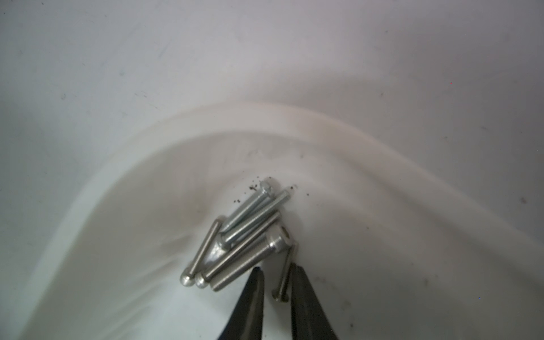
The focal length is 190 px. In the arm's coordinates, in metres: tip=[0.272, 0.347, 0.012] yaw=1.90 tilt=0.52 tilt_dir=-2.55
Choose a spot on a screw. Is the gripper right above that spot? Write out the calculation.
Screw: pixel (276, 241)
Spot straight below the gripper: (274, 275)
Error right in the picture ~ 0.002 m
Error up in the picture ~ 0.017 m
Picture right, in the arm's axes = (cos(yaw), sin(yaw)) = (cos(1.90), sin(1.90)) = (-0.323, 0.946)
Picture up, in the arm's axes = (-sin(yaw), cos(yaw)) = (-0.946, -0.323)
Move = error right * picture right + error up * picture up = 0.002 * (-0.323, 0.946) + 0.017 * (-0.946, -0.323) = (-0.017, -0.004) m
Goal = tip + move = (0.272, 0.347) + (-0.017, -0.004) = (0.255, 0.343) m
Length of the move = sqrt((-0.017)**2 + (-0.004)**2) = 0.017 m
Lined up (within 0.02 m)? 0.017 < 0.02, so yes
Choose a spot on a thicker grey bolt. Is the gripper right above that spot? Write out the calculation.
Thicker grey bolt: pixel (265, 191)
Spot straight below the gripper: (274, 275)
Error right in the picture ~ -0.004 m
Error up in the picture ~ 0.041 m
Picture right, in the arm's axes = (cos(yaw), sin(yaw)) = (cos(1.90), sin(1.90)) = (-0.323, 0.946)
Picture up, in the arm's axes = (-sin(yaw), cos(yaw)) = (-0.946, -0.323)
Move = error right * picture right + error up * picture up = -0.004 * (-0.323, 0.946) + 0.041 * (-0.946, -0.323) = (-0.037, -0.017) m
Goal = tip + move = (0.272, 0.347) + (-0.037, -0.017) = (0.235, 0.330) m
Length of the move = sqrt((-0.037)**2 + (-0.017)**2) = 0.041 m
Lined up (within 0.02 m)? 0.041 >= 0.02, so no
